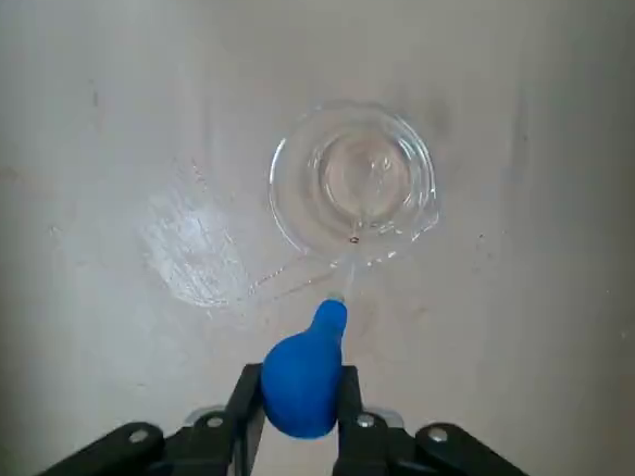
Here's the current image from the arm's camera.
Prompt: the spot at (78, 184) further from lens than the pipette seen at (303, 374)
Yes or no?
Response: Yes

Prompt: Based on this photo, what's the distance between the spot at (78, 184) and the pipette seen at (303, 374) (m)?
Response: Approx. 0.348 meters

Prompt: Estimate the extra distance from the camera to the spot at (601, 336) compared with the spot at (150, 438). Give it in m.
Response: Approx. 0.230 meters

Prompt: In terms of distance to the camera, which is greater: the spot at (325, 410) or the spot at (439, 325)?
Response: The spot at (439, 325)

Prompt: Please give distance of the spot at (588, 362) from the spot at (150, 438). Give it in m.
Response: Approx. 0.357 meters

Prompt: What's the range from the camera to the spot at (588, 362) (m)?
Response: Approx. 0.338 meters

